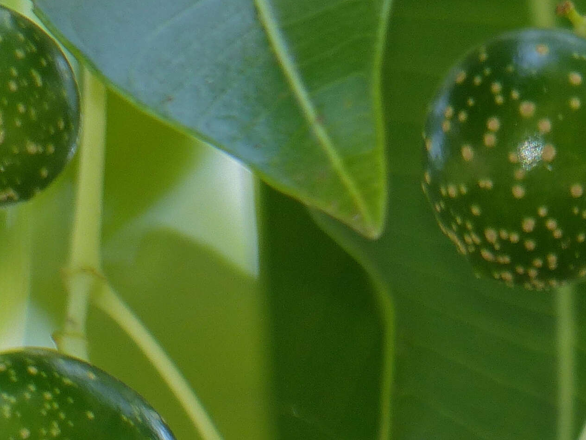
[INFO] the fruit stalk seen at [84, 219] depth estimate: 12 cm.
